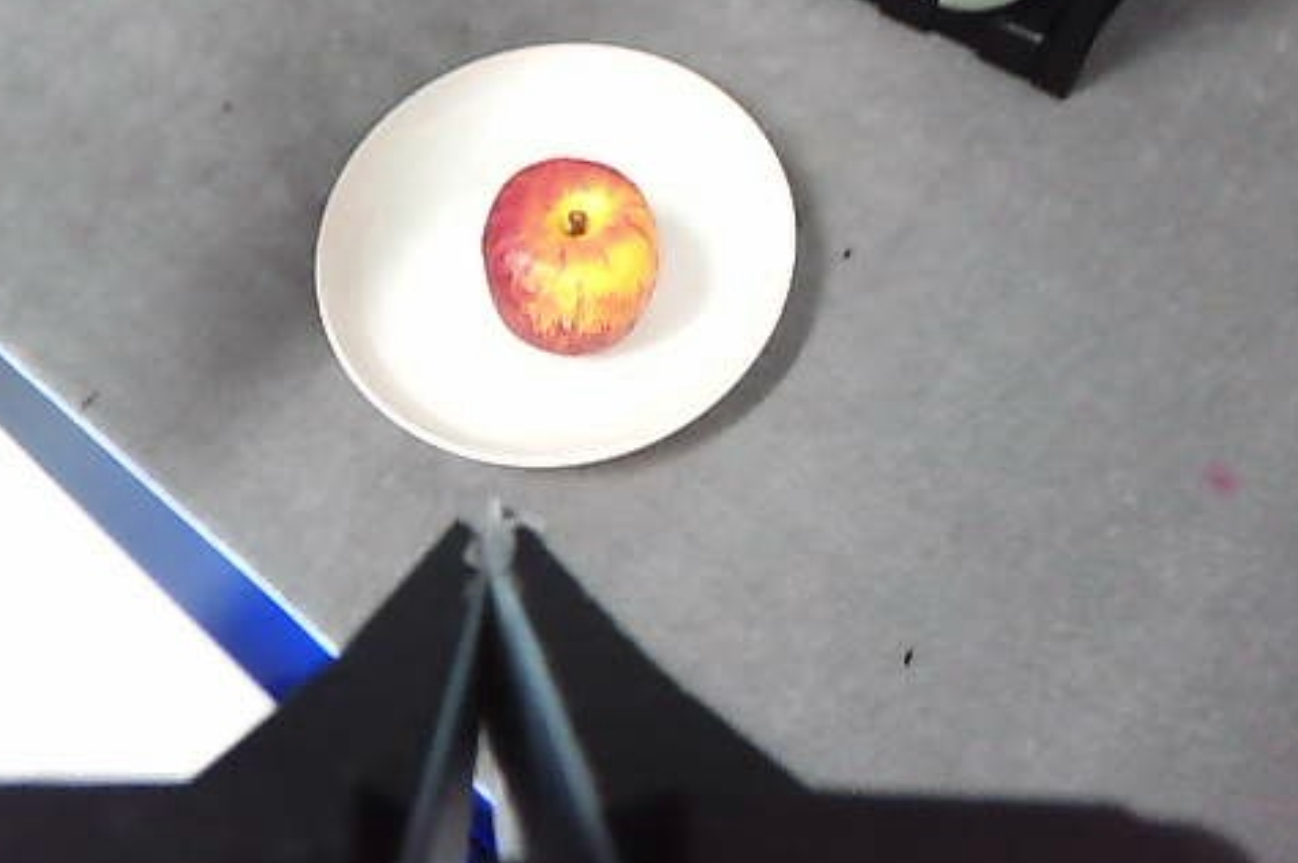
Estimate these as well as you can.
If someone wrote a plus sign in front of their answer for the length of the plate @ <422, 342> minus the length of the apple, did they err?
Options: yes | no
no

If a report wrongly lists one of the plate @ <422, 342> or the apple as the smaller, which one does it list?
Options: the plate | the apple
the plate

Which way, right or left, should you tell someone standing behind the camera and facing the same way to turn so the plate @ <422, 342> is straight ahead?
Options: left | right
left

